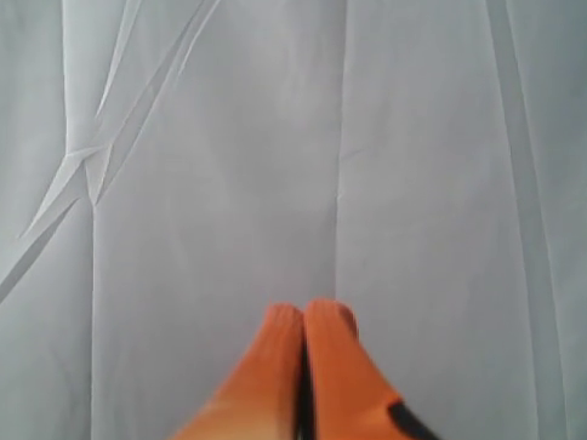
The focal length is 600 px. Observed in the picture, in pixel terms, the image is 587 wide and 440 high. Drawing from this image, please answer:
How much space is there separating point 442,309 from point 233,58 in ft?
1.062

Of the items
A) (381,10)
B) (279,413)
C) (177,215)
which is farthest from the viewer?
(177,215)

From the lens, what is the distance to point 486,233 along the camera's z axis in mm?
585

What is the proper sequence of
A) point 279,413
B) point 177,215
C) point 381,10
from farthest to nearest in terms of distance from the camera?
point 177,215 > point 381,10 > point 279,413

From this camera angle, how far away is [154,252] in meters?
0.611

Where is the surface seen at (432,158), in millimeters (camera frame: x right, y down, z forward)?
(135, -60, 577)

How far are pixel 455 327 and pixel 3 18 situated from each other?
551 millimetres

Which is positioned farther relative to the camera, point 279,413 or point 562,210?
point 562,210

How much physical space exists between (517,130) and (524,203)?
2.80 inches

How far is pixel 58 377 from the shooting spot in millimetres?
628

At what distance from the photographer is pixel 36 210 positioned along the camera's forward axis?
620mm

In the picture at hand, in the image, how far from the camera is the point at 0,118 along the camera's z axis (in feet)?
2.026

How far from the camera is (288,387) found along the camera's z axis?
0.087 meters

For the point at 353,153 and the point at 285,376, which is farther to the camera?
the point at 353,153

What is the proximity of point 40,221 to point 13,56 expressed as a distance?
0.169 m

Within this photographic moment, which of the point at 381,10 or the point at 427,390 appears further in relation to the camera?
the point at 427,390

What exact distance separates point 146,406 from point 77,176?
0.244 m

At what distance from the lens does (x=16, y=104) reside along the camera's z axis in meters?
0.615

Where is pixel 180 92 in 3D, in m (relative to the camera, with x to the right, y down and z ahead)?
(-0.113, -0.127, 0.594)

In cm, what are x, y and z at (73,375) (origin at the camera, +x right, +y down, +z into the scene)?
(-22.3, 15.7, 62.5)

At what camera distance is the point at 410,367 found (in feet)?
1.992

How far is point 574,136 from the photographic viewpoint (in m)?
0.567

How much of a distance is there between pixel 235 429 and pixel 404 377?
0.563m
